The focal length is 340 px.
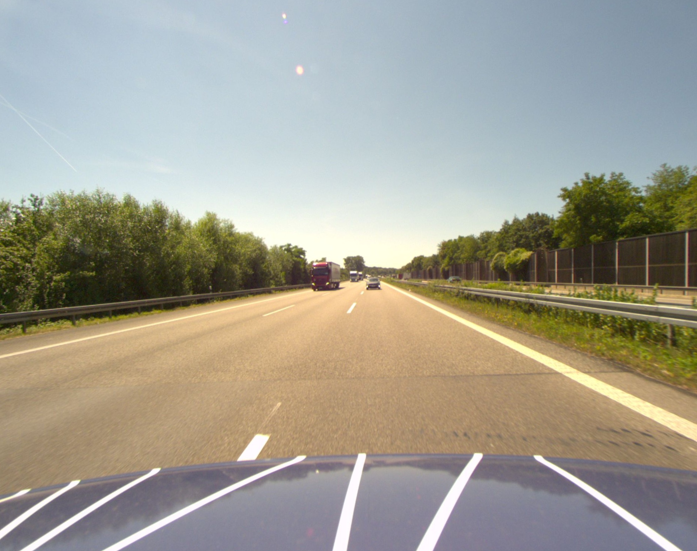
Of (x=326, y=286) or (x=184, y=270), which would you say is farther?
(x=326, y=286)

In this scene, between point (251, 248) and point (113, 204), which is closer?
point (113, 204)

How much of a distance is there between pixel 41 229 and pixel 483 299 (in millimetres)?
24616

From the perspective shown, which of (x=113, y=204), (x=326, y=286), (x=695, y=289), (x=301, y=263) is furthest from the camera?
(x=301, y=263)

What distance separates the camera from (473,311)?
1413cm

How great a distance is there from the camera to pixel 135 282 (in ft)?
75.6

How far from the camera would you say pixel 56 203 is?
2225 cm

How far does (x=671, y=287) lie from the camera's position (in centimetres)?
2851

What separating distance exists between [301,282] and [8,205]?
48.3 metres

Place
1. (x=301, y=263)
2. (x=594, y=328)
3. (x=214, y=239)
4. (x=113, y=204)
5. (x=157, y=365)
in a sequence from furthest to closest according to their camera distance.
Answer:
(x=301, y=263) → (x=214, y=239) → (x=113, y=204) → (x=594, y=328) → (x=157, y=365)

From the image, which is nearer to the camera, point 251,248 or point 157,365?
point 157,365

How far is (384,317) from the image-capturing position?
13.9 metres

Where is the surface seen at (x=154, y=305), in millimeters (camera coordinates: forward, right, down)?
(19437, -10722, 1691)

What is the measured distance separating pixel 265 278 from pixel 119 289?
27.8m

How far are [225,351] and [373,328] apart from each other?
4719 mm

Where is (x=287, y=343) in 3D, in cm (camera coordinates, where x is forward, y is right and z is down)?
(899, -158, 179)

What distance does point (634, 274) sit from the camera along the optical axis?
32.8 m

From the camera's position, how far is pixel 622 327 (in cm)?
689

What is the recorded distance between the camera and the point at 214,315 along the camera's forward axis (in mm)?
17494

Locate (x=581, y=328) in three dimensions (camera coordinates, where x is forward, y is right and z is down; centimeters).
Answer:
(893, 628, 142)

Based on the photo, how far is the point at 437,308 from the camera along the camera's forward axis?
642 inches

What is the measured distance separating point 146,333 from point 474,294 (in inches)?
562

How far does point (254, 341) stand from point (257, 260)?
3690 cm
